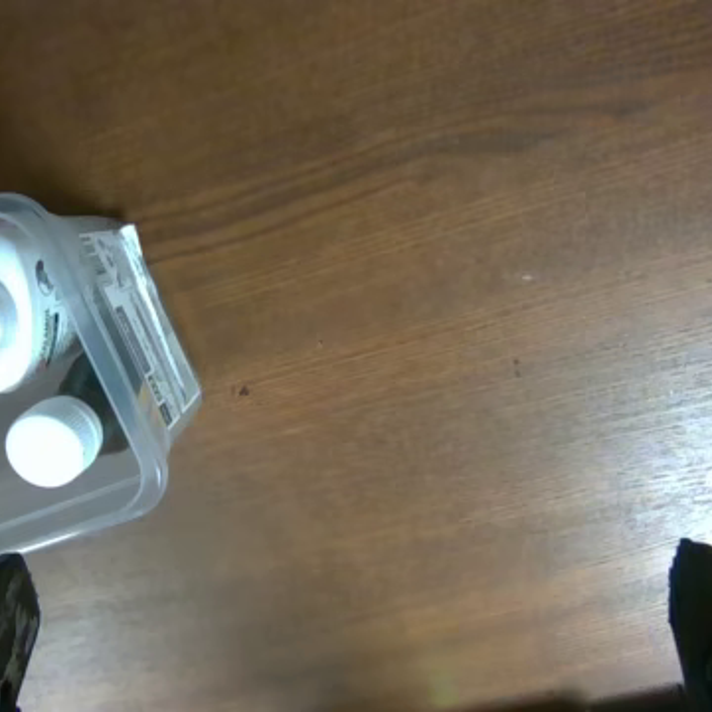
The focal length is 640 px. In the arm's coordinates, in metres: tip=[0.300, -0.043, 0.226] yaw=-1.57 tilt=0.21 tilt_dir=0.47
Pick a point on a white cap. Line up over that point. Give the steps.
White cap: pixel (58, 432)
Going straight down, the gripper lands at: (375, 313)
Offset right in the picture ≈ -0.109 m
Offset up in the picture ≈ -0.026 m
Picture right, in the arm's axes = (cos(yaw), sin(yaw)) = (cos(-1.57), sin(-1.57)) = (0.001, -1.000)
Picture up, in the arm's axes = (-sin(yaw), cos(yaw)) = (1.000, 0.001)
Move = offset right × picture right + offset up × picture up = -0.109 × (0.001, -1.000) + (-0.026) × (1.000, 0.001) = (-0.026, 0.109) m
New position = tip + move = (0.300, -0.043) + (-0.026, 0.109) = (0.274, 0.066) m
Distance to move = √((-0.026)² + 0.109²) = 0.112 m
Lined up before the move (within 0.02 m)? 0.112 ≥ 0.02, so no
